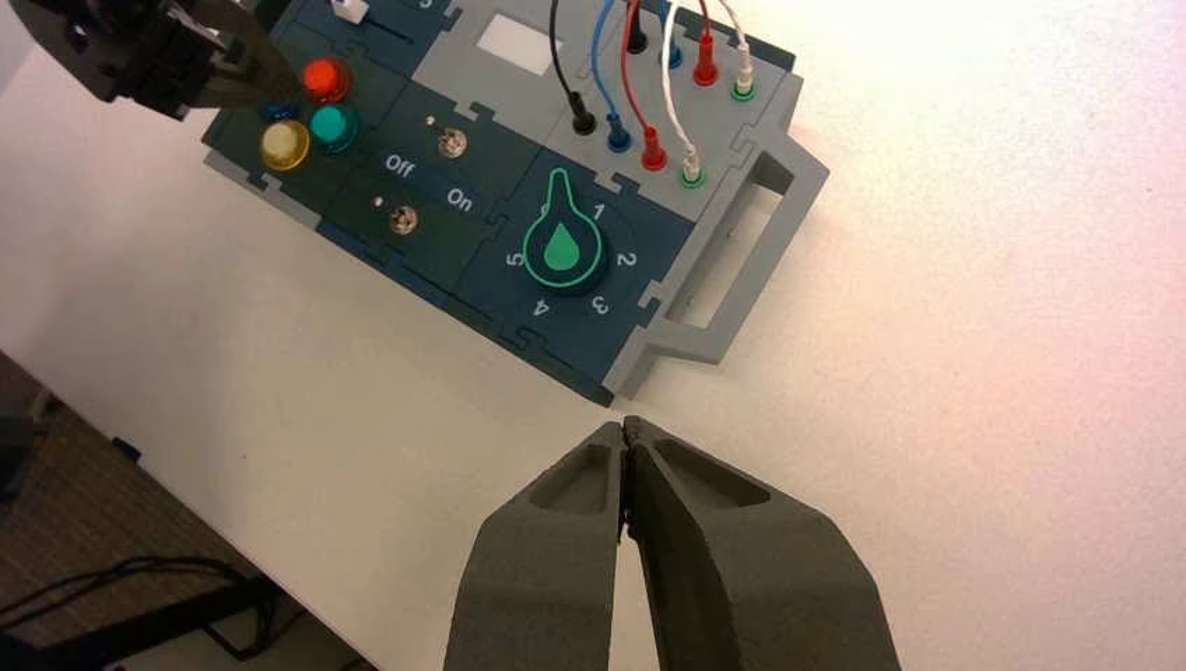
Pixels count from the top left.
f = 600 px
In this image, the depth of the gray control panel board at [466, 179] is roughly 0.344 metres.
